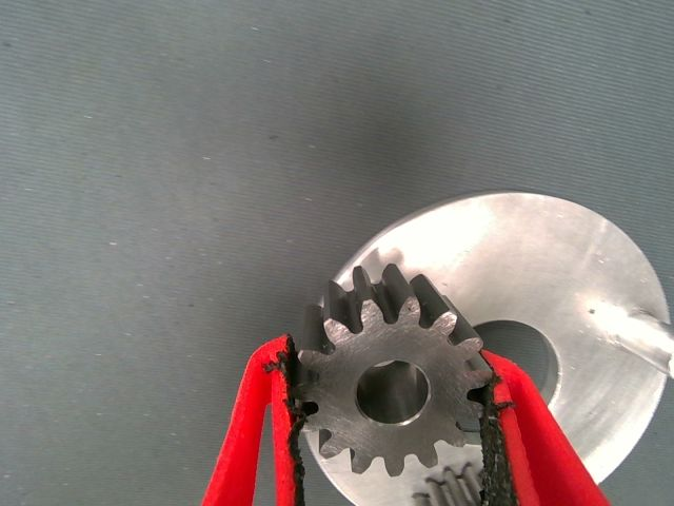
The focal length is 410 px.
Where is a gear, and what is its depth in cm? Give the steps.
Position in the image: (390, 380)
Opposite edges: (386, 469), (403, 275)
Apparent size = sqrt((403 - 386)**2 + (469 - 275)**2) = 195 px
Real size ~ 4.3 cm
Depth = focal length * real size / apparent size = 410 * 4.3 / 195 = 9.0 cm
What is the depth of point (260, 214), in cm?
12.6
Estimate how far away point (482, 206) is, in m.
0.124
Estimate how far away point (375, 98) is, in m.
0.121
